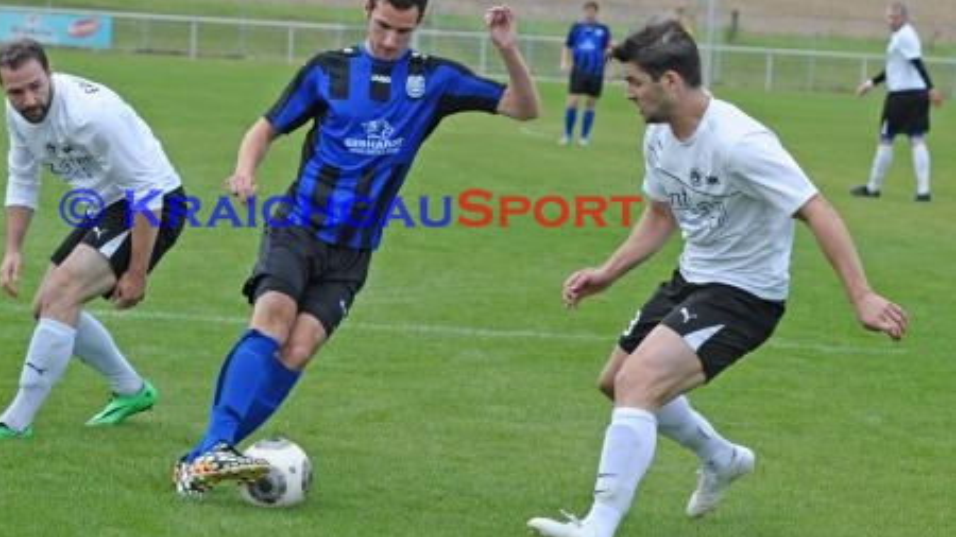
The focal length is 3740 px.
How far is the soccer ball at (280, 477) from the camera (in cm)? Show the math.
Endpoints: (278, 437), (278, 507)
Actual size ~ 25.6 cm
Size in pixels = 507 - 437 = 70 px
Depth = focal length * actual size / size in pixels = 3740 * 25.6 / 70 = 1367.8 cm
